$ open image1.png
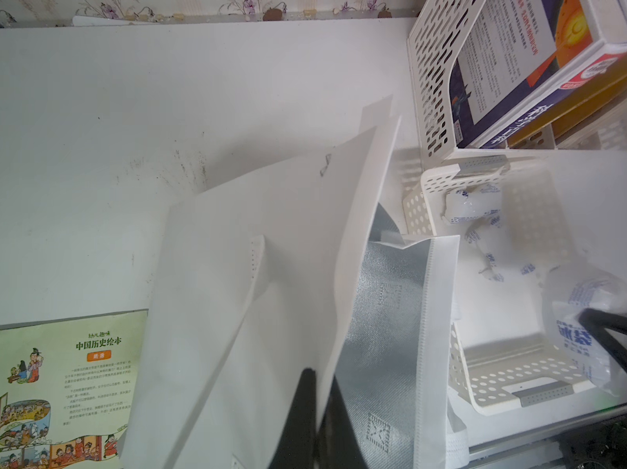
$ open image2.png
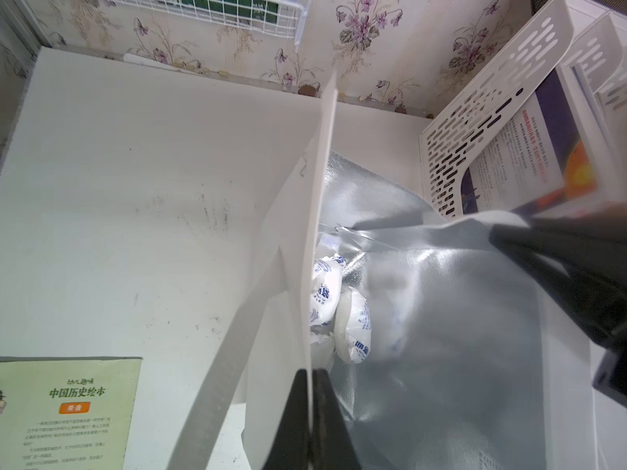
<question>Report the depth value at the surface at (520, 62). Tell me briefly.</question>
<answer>The surface at (520, 62) has a depth from the camera of 14.2 inches.</answer>
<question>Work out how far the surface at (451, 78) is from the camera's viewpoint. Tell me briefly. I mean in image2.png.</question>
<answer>The estimated depth of the surface at (451, 78) from the camera is 21.9 inches.</answer>
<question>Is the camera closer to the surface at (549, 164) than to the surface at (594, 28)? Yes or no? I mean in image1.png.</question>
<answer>no</answer>
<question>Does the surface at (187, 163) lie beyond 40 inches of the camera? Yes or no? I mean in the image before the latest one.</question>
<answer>no</answer>
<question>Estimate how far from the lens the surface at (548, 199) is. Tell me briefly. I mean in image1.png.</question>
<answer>The distance from the camera to the surface at (548, 199) is 15.0 inches.</answer>
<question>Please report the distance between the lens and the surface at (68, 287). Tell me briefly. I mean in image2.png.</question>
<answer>The surface at (68, 287) has a depth from the camera of 13.3 inches.</answer>
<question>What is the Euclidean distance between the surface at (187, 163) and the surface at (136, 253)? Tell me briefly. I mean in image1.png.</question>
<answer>Measured in 3D, the distance from the surface at (187, 163) to the surface at (136, 253) is 5.7 inches.</answer>
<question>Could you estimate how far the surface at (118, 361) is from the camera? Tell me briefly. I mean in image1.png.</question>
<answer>Seen from the camera, the surface at (118, 361) lies at a depth of 14.2 inches.</answer>
